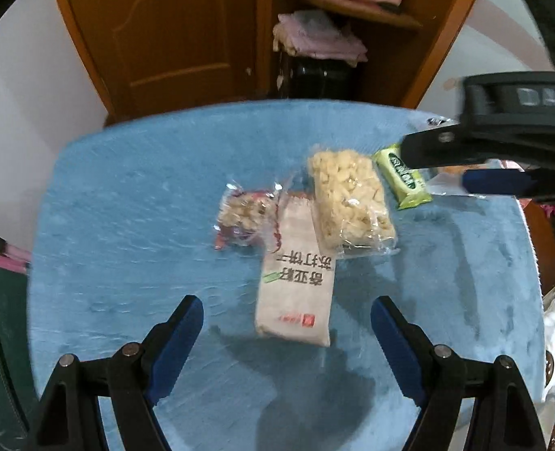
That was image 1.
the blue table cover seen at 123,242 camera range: 20 cm
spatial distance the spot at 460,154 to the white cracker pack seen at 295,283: 14 cm
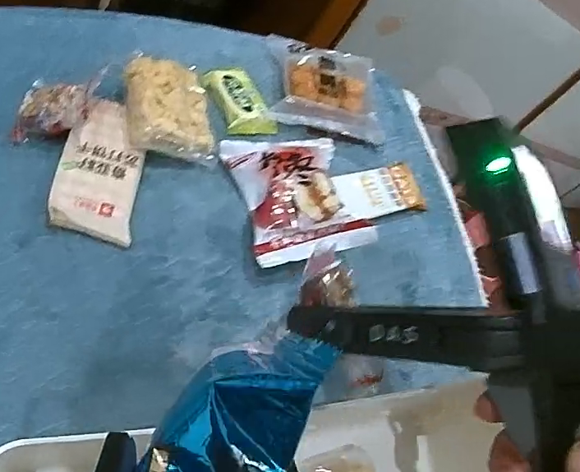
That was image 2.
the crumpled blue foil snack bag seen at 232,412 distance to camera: 9 cm
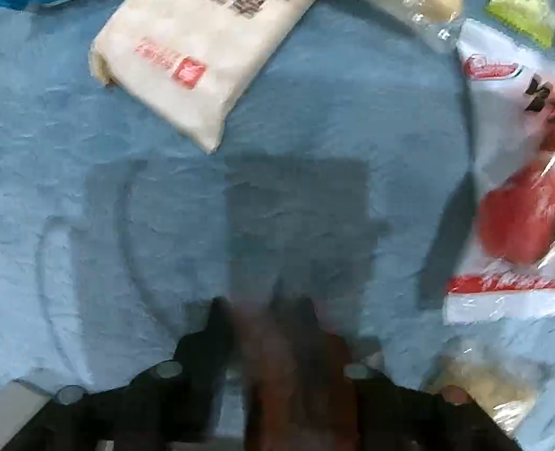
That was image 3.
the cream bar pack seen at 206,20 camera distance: 8 cm
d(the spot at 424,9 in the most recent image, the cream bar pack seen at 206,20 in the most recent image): 7 cm
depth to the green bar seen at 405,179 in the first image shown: 22 cm
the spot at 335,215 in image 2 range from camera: 37 cm
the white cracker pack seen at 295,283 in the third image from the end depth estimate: 18 cm
